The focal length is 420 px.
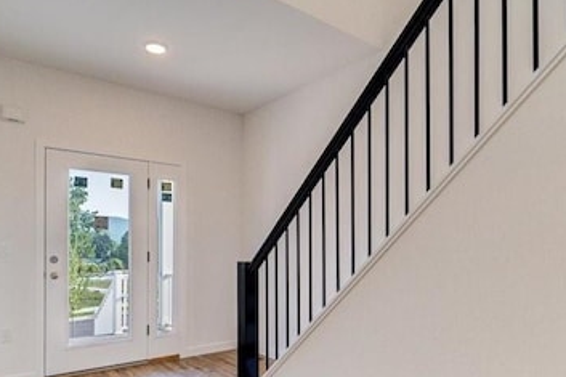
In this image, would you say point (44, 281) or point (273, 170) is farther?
point (273, 170)

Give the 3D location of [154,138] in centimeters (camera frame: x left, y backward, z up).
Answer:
(124, -420, 45)

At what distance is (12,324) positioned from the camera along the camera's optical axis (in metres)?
3.28

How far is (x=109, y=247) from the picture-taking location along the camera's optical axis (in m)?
3.83

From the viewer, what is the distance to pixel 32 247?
11.3 feet

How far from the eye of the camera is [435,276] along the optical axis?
1504mm

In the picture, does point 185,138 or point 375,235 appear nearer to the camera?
point 375,235

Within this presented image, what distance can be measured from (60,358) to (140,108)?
2384 millimetres

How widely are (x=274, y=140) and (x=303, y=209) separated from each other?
940 mm

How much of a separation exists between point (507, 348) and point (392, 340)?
1.51 ft

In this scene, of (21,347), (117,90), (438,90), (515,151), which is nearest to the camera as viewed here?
(515,151)

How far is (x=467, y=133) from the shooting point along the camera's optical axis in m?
2.43

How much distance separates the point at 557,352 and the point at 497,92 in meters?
1.62

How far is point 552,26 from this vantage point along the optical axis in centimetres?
216

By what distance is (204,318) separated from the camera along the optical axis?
4.33 m

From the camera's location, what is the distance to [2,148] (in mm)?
3430

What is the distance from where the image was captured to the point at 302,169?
3.89 metres

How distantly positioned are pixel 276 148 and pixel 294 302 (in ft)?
5.05

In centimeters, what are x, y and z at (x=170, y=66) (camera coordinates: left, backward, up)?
(91, -359, 96)

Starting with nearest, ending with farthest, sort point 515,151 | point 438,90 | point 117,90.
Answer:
point 515,151 → point 438,90 → point 117,90

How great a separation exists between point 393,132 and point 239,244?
2347 mm

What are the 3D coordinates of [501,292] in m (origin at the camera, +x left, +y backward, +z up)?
(-0.71, -1.31, -0.34)

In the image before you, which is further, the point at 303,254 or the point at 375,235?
the point at 303,254
